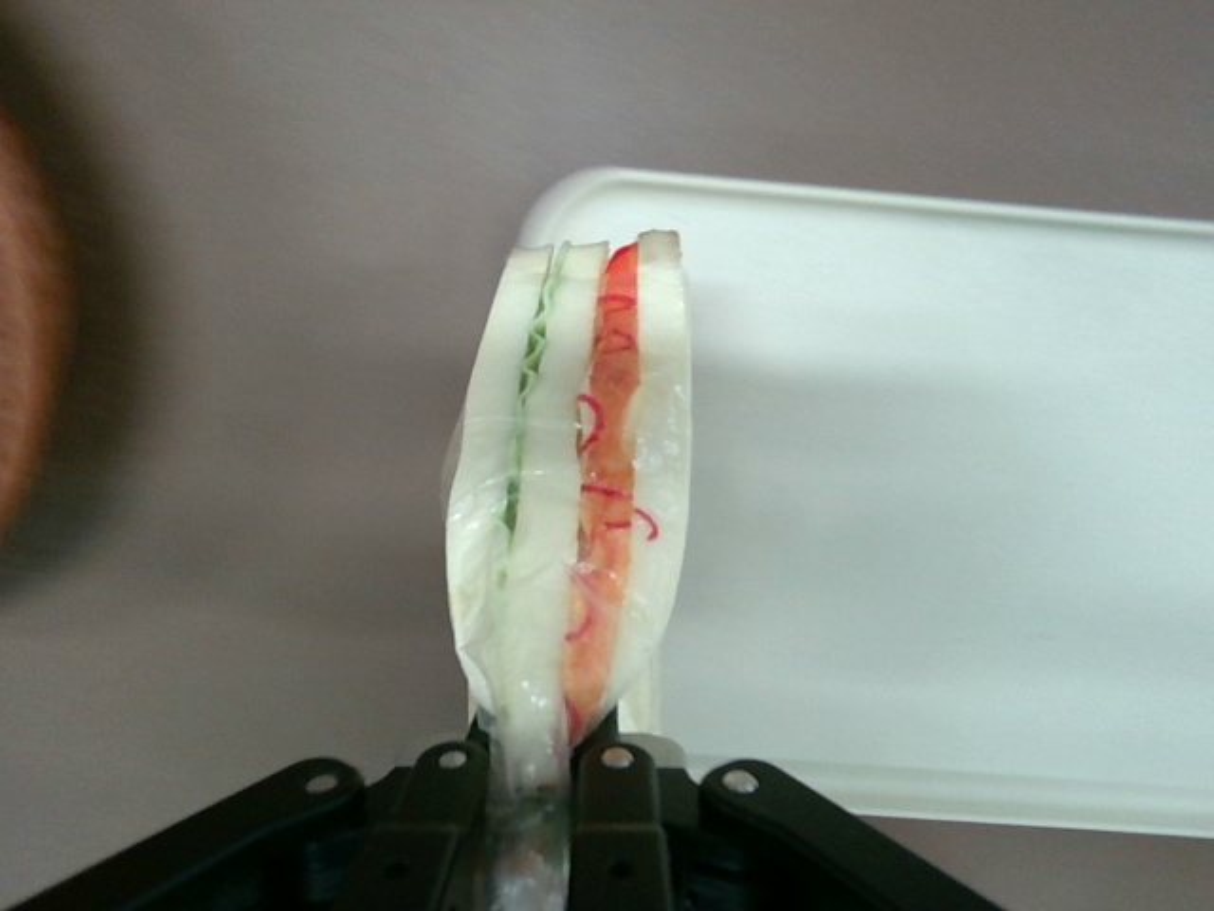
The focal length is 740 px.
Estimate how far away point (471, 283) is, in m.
0.278
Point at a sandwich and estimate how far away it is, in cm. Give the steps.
Location: (570, 494)
Opposite edges: (446, 571), (680, 571)
Span in pixels = 680 - 446 = 234 px
Physical span ≈ 4.3 cm
Distance = focal length × physical span / span in pixels = 740 × 4.3 / 234 = 13.6 cm
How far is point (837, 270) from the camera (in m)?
0.274
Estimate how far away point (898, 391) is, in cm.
28.8
